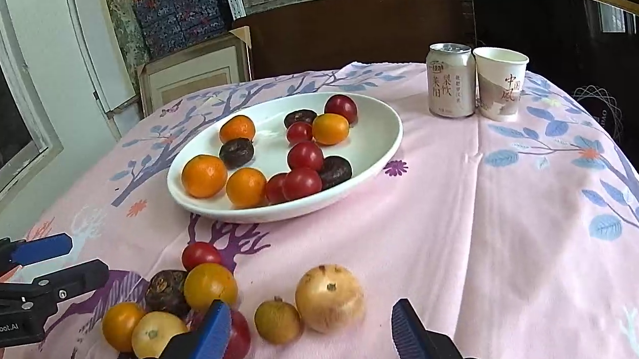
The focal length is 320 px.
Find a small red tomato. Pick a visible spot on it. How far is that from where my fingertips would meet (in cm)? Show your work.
Where the fingertips would meet: at (315, 311), depth: about 12.9 cm
Small red tomato: at (305, 154), depth: about 25.1 cm
Forward = object depth - fingertip depth = 25.1 - 12.9 = 12.2 cm
Right of the fingertips: about -0.6 cm
Down from the fingertips: about -9.4 cm
Straight-line distance = sqrt(forward^2 + right^2 + down^2) = sqrt(12.2^2 + (-0.6)^2 + (-9.4)^2) = 15.4 cm
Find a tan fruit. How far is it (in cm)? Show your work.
Pixel: (277, 320)
Edge pixels: (270, 300), (285, 343)
Size in the image = sqrt((285 - 270)^2 + (343 - 300)^2) = 46 px
True size: about 2.7 cm
Depth = focal length * true size / size in the image = 320 * 2.7 / 46 = 18.8 cm
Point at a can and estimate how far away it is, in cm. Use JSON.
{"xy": [451, 62], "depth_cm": 30.9}
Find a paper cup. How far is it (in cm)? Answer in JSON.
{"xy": [502, 69], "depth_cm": 27.8}
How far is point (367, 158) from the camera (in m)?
0.30
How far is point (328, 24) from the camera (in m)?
0.99
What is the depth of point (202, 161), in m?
0.29
